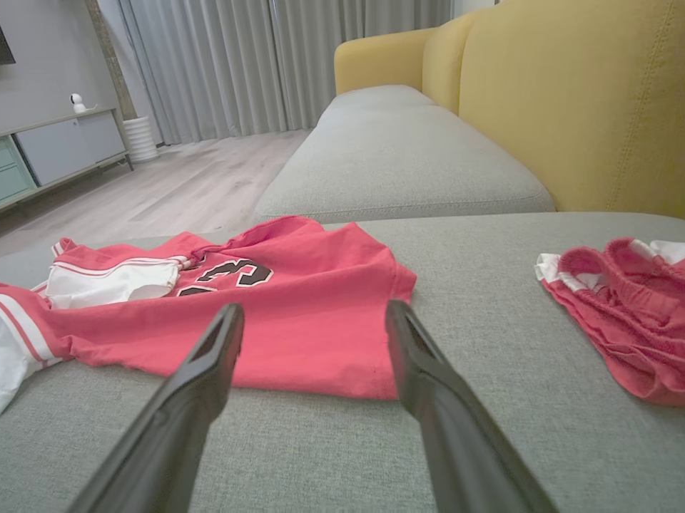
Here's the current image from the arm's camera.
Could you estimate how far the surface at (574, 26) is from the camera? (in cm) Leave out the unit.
61.3
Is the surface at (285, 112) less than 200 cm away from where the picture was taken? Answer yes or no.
no
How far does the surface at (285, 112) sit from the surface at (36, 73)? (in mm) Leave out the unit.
2056
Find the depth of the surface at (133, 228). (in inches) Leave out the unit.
64.6
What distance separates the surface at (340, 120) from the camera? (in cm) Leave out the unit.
132.3
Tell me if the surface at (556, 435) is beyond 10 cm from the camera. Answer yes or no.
yes
